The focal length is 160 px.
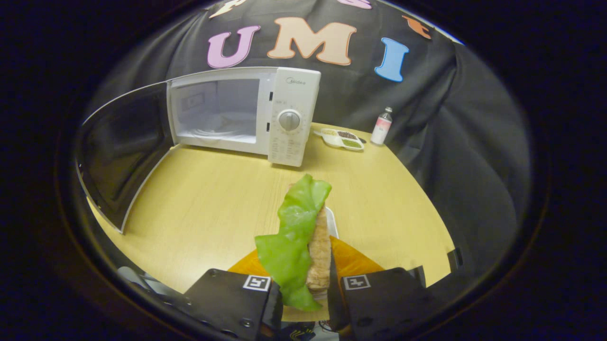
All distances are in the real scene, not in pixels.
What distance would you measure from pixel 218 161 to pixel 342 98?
591 mm

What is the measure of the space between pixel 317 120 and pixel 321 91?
16.6 centimetres

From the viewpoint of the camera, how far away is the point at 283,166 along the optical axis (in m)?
0.386

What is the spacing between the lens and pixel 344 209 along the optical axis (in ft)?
0.980

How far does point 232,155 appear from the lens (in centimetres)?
38.3

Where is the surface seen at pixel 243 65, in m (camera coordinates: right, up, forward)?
(-0.281, 0.565, 0.478)

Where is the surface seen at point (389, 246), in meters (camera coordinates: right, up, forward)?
(0.165, -0.160, 0.230)

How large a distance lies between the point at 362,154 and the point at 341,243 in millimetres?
473

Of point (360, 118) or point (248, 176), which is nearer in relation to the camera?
point (248, 176)

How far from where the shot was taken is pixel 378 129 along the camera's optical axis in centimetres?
56.9

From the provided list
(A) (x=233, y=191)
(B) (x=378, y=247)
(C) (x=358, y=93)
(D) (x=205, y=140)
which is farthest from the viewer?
(C) (x=358, y=93)

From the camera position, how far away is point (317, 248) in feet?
0.327

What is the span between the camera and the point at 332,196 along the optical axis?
1.069ft

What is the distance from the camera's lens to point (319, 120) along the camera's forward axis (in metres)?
0.684

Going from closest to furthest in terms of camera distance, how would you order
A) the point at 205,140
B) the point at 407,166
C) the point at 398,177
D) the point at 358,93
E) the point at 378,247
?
the point at 378,247
the point at 205,140
the point at 398,177
the point at 358,93
the point at 407,166

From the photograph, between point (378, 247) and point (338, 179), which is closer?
point (378, 247)

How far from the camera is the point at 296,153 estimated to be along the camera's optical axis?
13.97 inches

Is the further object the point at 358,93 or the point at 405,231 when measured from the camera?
the point at 358,93

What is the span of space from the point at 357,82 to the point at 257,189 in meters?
0.654

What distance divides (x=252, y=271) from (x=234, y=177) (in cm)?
28.1

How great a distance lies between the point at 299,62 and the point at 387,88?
0.434 metres

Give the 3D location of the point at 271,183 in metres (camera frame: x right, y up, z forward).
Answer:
(-0.073, -0.024, 0.328)

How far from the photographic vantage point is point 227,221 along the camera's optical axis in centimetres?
22.6
